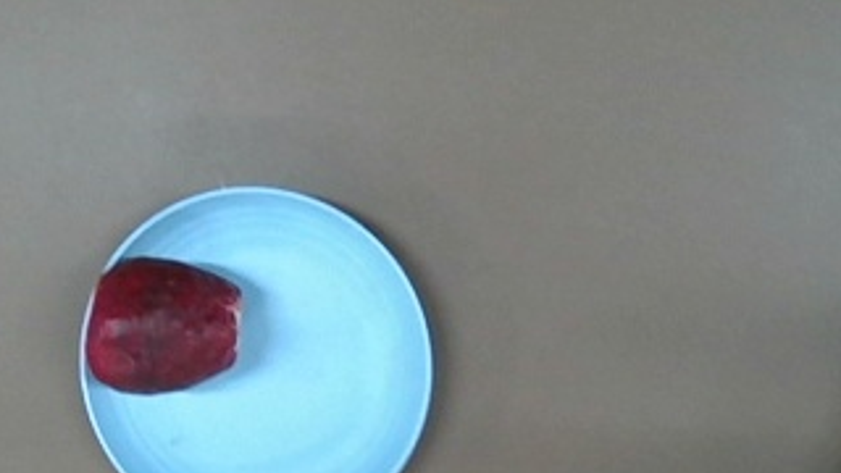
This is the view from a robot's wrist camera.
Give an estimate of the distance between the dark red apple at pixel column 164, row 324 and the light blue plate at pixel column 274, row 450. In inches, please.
The actual distance between the dark red apple at pixel column 164, row 324 and the light blue plate at pixel column 274, row 450 is close to 4.3 in.
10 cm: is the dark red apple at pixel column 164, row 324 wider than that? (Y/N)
N
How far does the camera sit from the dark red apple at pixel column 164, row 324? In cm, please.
In camera coordinates, the dark red apple at pixel column 164, row 324 has a depth of 52.8 cm.
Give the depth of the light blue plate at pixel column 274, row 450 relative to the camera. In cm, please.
From the lens, the light blue plate at pixel column 274, row 450 is about 58.7 cm away.
